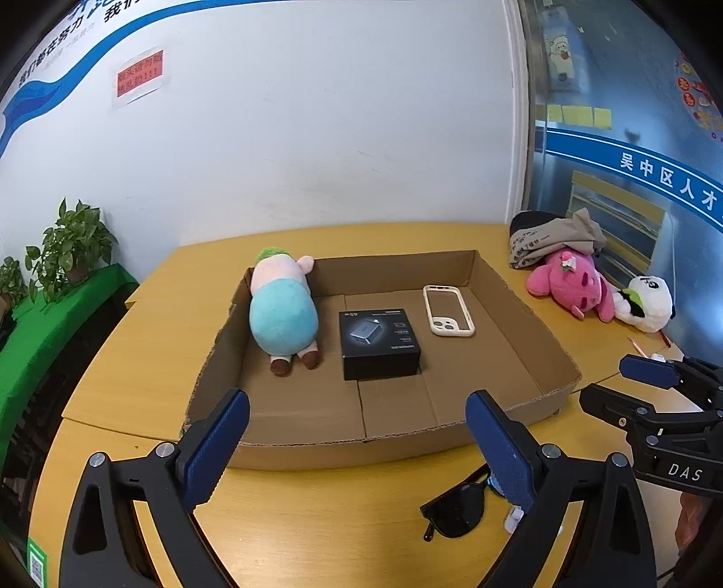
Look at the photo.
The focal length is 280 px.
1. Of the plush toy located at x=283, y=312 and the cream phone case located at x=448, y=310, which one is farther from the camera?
the cream phone case
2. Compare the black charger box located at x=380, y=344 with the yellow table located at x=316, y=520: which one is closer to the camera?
the yellow table
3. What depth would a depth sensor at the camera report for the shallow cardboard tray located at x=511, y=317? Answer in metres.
about 0.399 m
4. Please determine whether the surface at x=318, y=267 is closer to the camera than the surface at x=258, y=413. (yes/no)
no
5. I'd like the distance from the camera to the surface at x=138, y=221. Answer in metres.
about 0.799 m
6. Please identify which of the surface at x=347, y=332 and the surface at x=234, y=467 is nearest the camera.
the surface at x=234, y=467
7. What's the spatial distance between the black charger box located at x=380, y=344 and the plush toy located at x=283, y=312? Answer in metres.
about 0.134 m
